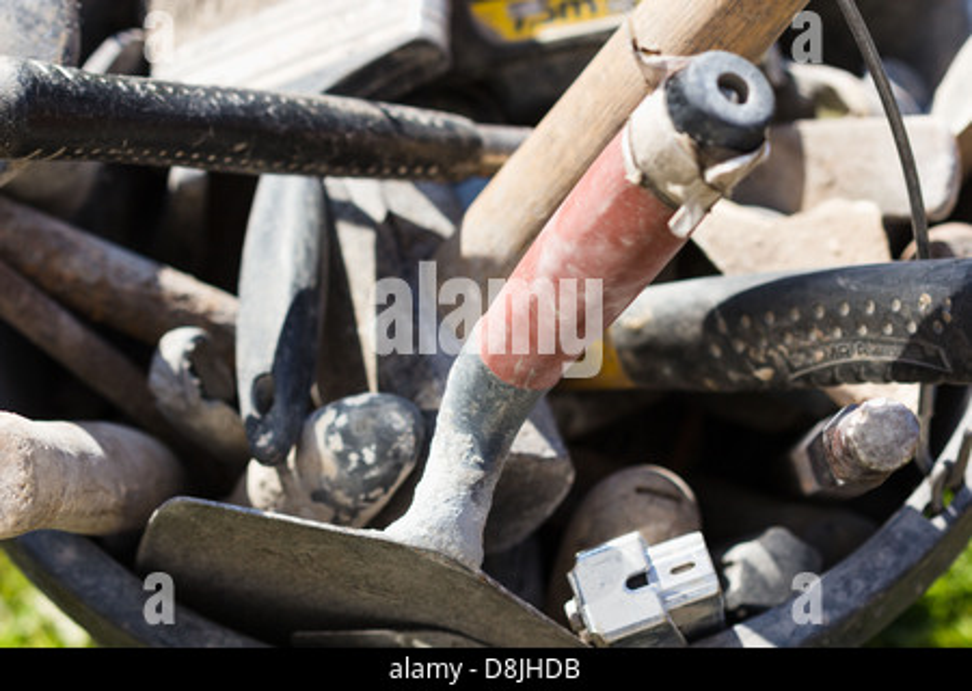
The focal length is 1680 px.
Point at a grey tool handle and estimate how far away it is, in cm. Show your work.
Pixel: (281, 312)
Edges: (268, 463), (292, 175)
Span in the image = sqrt((292 - 268)^2 + (463 - 175)^2) = 289 px
Actual span ≈ 10.8 cm
Distance from the camera = focal length * actual span / span in the image = 1680 * 10.8 / 289 = 62.8 cm
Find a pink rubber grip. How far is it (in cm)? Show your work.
Pixel: (575, 268)
Edges: (502, 378), (642, 188)
Span in the image = sqrt((642 - 502)^2 + (378 - 188)^2) = 236 px
Actual span ≈ 7.3 cm
Distance from the camera = focal length * actual span / span in the image = 1680 * 7.3 / 236 = 52.0 cm
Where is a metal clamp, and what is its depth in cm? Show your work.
Pixel: (644, 592)
Edges: (564, 605), (720, 586)
Span in the image = sqrt((720 - 564)^2 + (605 - 586)^2) = 157 px
Actual span ≈ 5.4 cm
Distance from the camera = focal length * actual span / span in the image = 1680 * 5.4 / 157 = 57.8 cm
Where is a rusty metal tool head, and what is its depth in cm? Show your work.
Pixel: (327, 579)
Edges: (141, 545), (573, 635)
Span in the image = sqrt((573 - 141)^2 + (635 - 545)^2) = 441 px
Actual span ≈ 15.2 cm
Distance from the camera = focal length * actual span / span in the image = 1680 * 15.2 / 441 = 57.9 cm
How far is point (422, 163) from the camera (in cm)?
63.2
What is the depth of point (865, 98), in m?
0.755
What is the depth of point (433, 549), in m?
0.536
